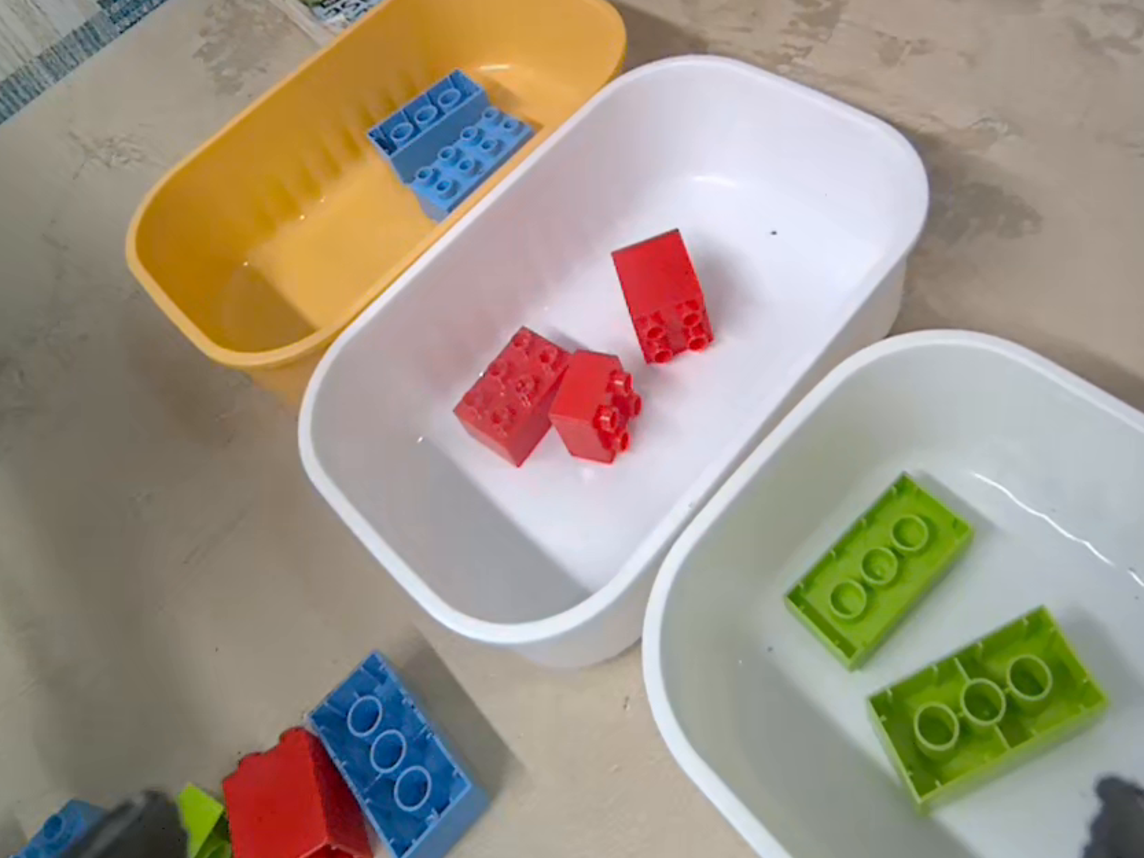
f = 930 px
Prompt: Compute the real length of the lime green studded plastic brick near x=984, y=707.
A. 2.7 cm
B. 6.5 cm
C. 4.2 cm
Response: B

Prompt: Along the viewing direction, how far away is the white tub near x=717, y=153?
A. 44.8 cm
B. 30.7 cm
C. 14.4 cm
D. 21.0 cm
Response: A

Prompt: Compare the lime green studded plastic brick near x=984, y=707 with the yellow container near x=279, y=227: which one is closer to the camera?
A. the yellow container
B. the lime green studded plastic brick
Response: B

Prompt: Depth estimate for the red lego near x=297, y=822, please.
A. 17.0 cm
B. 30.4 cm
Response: B

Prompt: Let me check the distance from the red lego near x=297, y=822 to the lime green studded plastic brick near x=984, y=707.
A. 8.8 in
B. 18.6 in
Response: A

